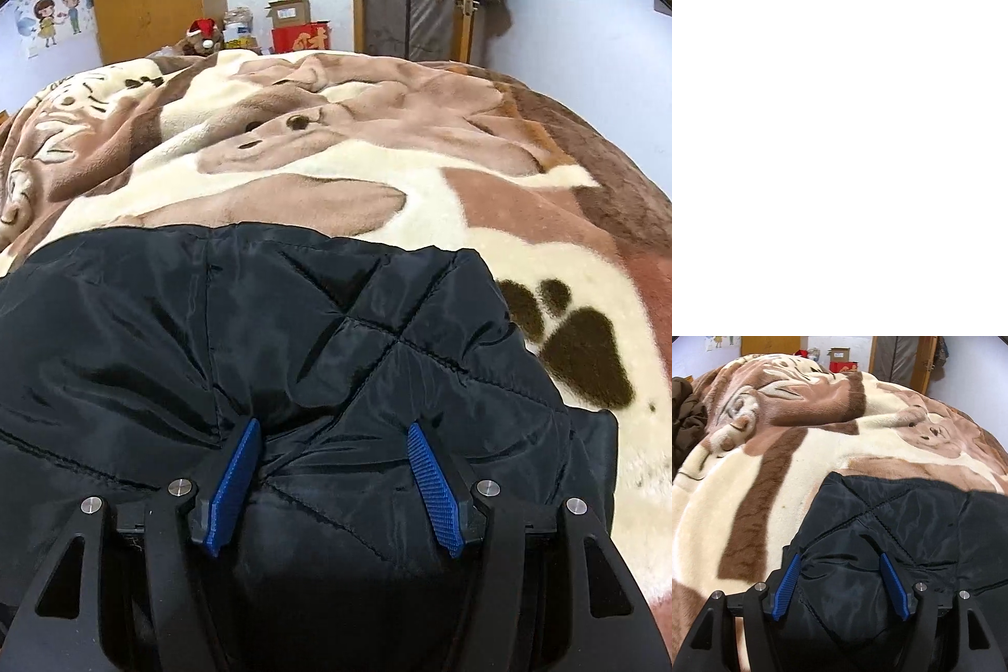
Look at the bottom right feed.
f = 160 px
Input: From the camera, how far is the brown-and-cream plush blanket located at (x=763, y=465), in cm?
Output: 24.8 centimetres or so.
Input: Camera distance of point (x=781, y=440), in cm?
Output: The depth is 30.3 centimetres.
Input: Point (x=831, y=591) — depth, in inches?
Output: That's 3.9 inches.
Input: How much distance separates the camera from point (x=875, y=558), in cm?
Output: 11.6 centimetres.
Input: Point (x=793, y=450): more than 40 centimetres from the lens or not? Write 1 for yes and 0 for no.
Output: 0
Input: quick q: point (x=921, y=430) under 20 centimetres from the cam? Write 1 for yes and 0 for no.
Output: 0
